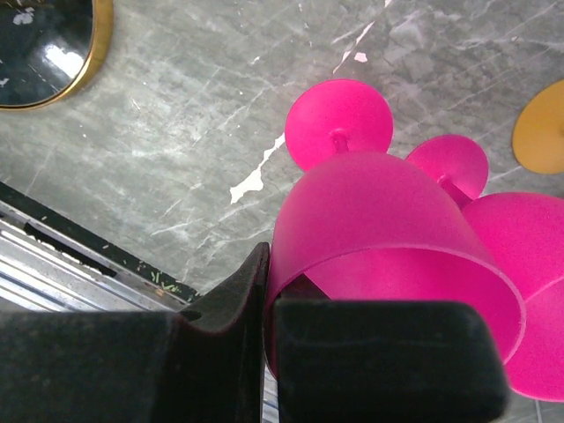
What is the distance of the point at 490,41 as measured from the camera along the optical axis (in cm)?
23.7

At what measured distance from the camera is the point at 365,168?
12.8cm

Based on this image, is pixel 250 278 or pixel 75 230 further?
pixel 75 230

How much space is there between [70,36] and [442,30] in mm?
245

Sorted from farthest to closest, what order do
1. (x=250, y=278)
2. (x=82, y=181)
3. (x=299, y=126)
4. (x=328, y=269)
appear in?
(x=82, y=181), (x=299, y=126), (x=328, y=269), (x=250, y=278)

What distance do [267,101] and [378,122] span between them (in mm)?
82

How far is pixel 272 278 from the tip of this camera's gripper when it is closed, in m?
0.048

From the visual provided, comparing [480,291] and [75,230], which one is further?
[75,230]

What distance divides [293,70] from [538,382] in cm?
23.0

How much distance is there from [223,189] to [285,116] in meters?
0.080

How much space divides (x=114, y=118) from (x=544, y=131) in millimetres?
330

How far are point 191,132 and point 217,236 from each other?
0.313 ft

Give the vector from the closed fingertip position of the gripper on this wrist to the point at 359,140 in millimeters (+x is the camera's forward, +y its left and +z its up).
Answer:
(96, -53, 65)

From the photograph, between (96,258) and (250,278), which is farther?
(96,258)

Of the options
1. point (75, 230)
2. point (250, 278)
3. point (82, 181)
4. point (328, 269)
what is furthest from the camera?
point (75, 230)

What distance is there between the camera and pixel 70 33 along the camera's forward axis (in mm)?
217

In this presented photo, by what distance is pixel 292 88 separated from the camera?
0.826 feet

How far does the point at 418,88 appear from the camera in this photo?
0.251 meters

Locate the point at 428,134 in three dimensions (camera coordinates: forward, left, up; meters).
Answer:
(0.268, -0.109, 0.058)

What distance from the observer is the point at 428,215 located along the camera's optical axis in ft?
0.338

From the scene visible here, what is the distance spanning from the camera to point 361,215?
0.103 meters

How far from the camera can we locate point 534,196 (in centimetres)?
17.2

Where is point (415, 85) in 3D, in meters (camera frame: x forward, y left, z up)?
(0.251, -0.092, 0.090)

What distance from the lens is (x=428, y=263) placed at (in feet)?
0.487

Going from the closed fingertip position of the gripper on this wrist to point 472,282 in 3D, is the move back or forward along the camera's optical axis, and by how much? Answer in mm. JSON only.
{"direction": "back", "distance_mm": 23}

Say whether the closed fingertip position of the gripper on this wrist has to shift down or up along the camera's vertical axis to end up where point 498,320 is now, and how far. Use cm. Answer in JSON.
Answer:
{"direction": "down", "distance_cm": 2.1}

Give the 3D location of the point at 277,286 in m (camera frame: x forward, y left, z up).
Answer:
(0.093, 0.003, -0.021)
